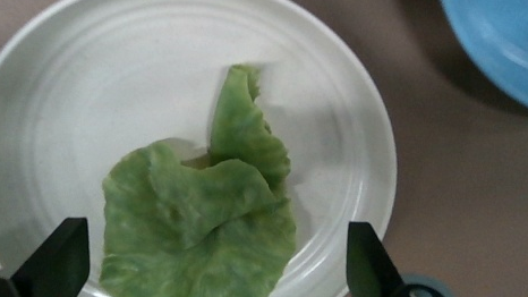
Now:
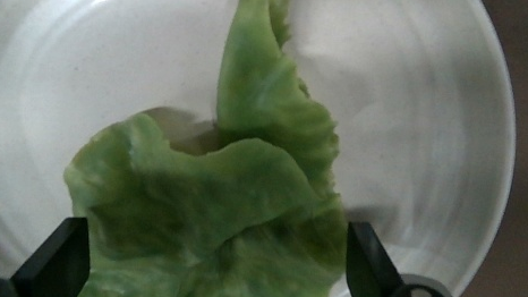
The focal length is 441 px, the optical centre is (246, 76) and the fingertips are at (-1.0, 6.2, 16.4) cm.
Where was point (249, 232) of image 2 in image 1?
[229, 224]
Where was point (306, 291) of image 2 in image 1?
[266, 271]
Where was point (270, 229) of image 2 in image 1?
[243, 222]
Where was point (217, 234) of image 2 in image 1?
[208, 224]
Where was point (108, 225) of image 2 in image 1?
[132, 219]
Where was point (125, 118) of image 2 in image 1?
[147, 145]
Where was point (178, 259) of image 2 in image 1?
[179, 243]
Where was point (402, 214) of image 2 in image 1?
[332, 212]
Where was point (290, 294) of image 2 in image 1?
[255, 272]
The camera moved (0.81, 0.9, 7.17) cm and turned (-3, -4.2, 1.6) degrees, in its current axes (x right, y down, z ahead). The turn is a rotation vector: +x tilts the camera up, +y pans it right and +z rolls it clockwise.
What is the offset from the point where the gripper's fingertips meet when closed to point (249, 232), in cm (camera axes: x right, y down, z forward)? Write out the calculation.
Same point in image 1: (229, 224)
Lens distortion: small
Without the rotation = (229, 224) rotated by (3, 4.2, -1.6) degrees = (265, 199)
Disparity in y = 199 - 232 = -33 px
Pixels from centre = 199 - 76 = 123 px
Depth = (focal length · move down - pixels from centre · move ahead) / disparity = (441 · 0.9 - 123 · 7.17) / (-33) = (396.9 - 881.91) / (-33) = -485.01 / (-33) = 14.7 cm
Right of the camera = (x - centre x) · depth / focal length = (249 - 246) · 14.7 / 441 = 0.1 cm
Down from the camera = (y - centre y) · depth / focal length = (232 - 76) · 14.7 / 441 = 5.2 cm
Offset = (right, down, depth) - fingertips = (0.1, 5.2, 14.7) - (-1.0, 6.2, 16.4) = (1.1, -1.0, -1.7) cm
Between the fingers? maybe
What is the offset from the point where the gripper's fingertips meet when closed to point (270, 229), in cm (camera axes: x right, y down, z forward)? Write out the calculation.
Same point in image 1: (243, 222)
Lens distortion: small
Without the rotation = (243, 222) rotated by (3, 4.2, -1.6) degrees = (279, 197)
Disparity in y = 197 - 229 = -32 px
Pixels from centre = 197 - 76 = 121 px
Depth = (focal length · move down - pixels from centre · move ahead) / disparity = (441 · 0.9 - 121 · 7.17) / (-32) = (396.9 - 867.57) / (-32) = -470.67 / (-32) = 14.7 cm
Right of the camera = (x - centre x) · depth / focal length = (270 - 246) · 14.7 / 441 = 0.8 cm
Down from the camera = (y - centre y) · depth / focal length = (229 - 76) · 14.7 / 441 = 5.1 cm
Offset = (right, down, depth) - fingertips = (0.8, 5.1, 14.7) - (-1.0, 6.2, 16.4) = (1.8, -1.1, -1.7) cm
Between the fingers? maybe
